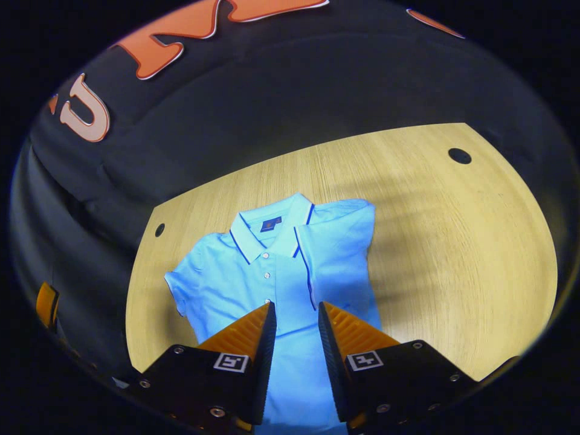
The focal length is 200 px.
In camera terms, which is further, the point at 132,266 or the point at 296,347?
the point at 132,266

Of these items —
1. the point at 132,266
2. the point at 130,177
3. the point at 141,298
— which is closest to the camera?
the point at 141,298

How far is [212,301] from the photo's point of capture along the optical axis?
0.932ft

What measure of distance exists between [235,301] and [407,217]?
30.3cm

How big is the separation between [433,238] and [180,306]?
45.8 centimetres

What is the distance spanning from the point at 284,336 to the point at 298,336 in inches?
0.76

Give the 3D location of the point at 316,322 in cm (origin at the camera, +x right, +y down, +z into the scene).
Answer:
(3.5, 15.4, 21.6)

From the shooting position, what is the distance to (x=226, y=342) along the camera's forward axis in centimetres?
7.9

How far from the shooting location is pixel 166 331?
0.957 feet

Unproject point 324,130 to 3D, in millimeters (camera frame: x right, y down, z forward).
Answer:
(75, -217, 380)

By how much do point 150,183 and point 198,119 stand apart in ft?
1.064

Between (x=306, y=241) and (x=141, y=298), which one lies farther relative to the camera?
(x=141, y=298)

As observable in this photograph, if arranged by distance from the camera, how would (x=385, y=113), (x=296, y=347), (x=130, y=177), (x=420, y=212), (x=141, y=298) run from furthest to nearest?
(x=130, y=177)
(x=141, y=298)
(x=385, y=113)
(x=420, y=212)
(x=296, y=347)

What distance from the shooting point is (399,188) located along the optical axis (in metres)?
0.282

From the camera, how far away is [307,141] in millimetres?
415

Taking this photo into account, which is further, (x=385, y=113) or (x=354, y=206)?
(x=385, y=113)

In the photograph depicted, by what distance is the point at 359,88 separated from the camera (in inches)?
10.43

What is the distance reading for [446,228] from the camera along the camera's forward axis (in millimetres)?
213

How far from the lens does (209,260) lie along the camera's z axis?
33.7cm

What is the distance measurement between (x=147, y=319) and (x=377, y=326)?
522 millimetres

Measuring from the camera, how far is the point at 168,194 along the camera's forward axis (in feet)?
1.854

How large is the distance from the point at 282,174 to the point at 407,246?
29.7 centimetres

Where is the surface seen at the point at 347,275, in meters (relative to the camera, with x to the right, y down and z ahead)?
(0.073, 0.084, 0.229)
